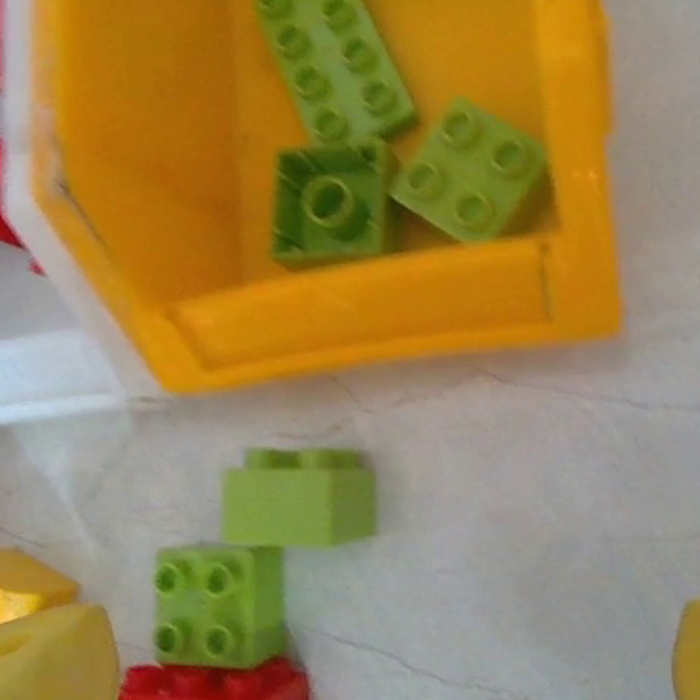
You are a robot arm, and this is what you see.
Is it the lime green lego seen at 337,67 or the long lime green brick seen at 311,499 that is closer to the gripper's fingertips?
the long lime green brick
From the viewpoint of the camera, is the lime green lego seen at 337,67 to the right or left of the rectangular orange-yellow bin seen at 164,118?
right
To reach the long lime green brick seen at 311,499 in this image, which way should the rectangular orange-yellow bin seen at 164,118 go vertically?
down
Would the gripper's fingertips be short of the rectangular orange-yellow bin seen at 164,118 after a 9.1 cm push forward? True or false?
true
